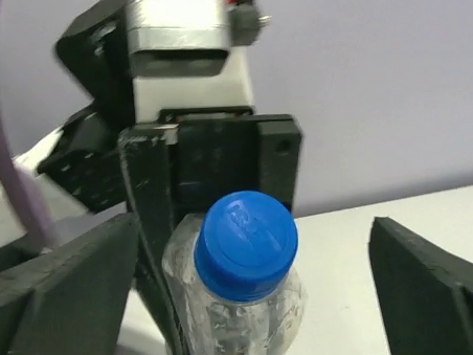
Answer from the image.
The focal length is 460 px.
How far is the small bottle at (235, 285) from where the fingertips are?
24 millimeters
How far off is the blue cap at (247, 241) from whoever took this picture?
132 millimeters
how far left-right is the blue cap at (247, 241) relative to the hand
left: 1 millimeter
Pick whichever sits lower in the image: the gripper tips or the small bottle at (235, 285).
the small bottle at (235, 285)
